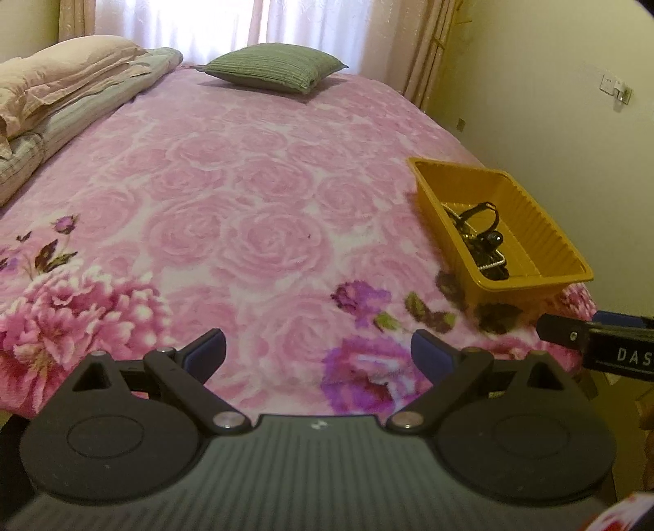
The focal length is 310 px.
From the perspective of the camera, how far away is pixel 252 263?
30.9cm

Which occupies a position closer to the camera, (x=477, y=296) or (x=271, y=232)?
(x=477, y=296)

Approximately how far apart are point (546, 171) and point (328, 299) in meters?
1.541

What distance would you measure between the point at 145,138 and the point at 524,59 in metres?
1.870

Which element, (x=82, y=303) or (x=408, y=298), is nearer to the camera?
(x=82, y=303)

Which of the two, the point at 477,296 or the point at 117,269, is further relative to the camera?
the point at 477,296

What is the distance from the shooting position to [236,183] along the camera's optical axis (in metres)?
0.422

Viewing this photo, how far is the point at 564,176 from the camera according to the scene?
3.555 ft

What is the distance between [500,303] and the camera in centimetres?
31.5

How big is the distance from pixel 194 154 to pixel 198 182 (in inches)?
4.14

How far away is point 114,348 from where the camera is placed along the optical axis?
8.00 inches

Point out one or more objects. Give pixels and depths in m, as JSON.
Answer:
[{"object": "pink rose-patterned blanket", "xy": [245, 204], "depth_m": 0.385}]

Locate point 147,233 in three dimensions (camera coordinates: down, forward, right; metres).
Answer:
(-0.028, 0.314, -0.198)

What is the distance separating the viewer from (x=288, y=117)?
706 millimetres

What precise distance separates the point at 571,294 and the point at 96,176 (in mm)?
783

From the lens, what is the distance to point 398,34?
1.574 meters

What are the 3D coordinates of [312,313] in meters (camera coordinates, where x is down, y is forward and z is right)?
(0.051, 0.273, -0.006)

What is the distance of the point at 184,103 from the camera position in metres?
0.727
